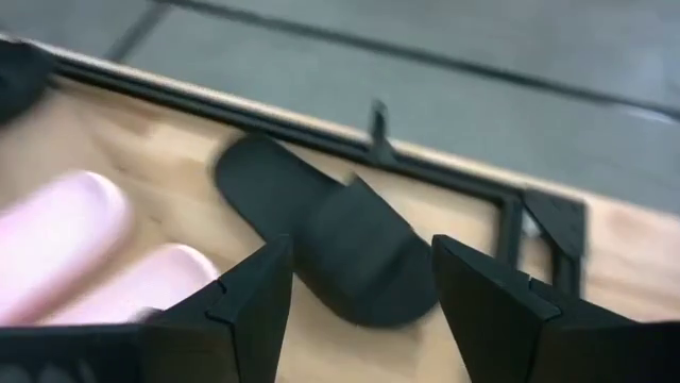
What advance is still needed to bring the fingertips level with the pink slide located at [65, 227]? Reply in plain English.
Depth-wise, along the approach, the pink slide located at [65, 227] lies in front of the fingers by 15.1 centimeters.
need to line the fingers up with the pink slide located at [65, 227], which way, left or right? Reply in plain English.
Relative to the gripper, the pink slide located at [65, 227] is on the left.
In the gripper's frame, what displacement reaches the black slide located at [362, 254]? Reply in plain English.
In the end effector's own frame, reaching the black slide located at [362, 254] takes a move of 1.0 centimeters to the right, 9.2 centimeters down and 14.7 centimeters forward.
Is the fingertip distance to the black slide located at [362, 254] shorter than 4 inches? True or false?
false
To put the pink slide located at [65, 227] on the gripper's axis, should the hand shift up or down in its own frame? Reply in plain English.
In the gripper's frame, pointing straight at the pink slide located at [65, 227] requires the gripper to move down.
